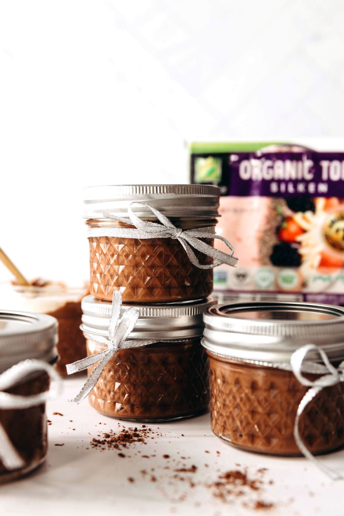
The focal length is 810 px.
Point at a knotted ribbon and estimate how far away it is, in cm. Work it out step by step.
Location: (168, 232)
Edge pixels: (103, 215), (237, 258)
Size in pixels = √((237 - 103)² + (258 - 215)²) = 141 px
True size ≈ 7.2 cm
Depth = focal length × true size / size in pixels = 810 × 7.2 / 141 = 41.4 cm
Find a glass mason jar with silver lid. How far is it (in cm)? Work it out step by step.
Location: (153, 241)
Edge pixels: (88, 237), (232, 249)
Size in pixels = √((232 - 88)² + (249 - 237)²) = 144 px
True size ≈ 7.4 cm
Depth = focal length × true size / size in pixels = 810 × 7.4 / 144 = 41.6 cm
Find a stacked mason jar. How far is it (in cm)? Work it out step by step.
Location: (149, 298)
Edge pixels: (143, 420), (156, 184)
Size in pixels = √((156 - 143)² + (420 - 184)²) = 236 px
True size ≈ 12.3 cm
Depth = focal length × true size / size in pixels = 810 × 12.3 / 236 = 42.2 cm
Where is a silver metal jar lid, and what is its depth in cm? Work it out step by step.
Location: (155, 198)
Edge pixels: (83, 200), (218, 200)
Size in pixels = 218 - 83 = 135 px
True size ≈ 7.0 cm
Depth = focal length × true size / size in pixels = 810 × 7.0 / 135 = 42.0 cm
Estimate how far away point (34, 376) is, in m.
0.355
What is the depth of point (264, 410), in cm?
37.5
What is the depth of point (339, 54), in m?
0.537
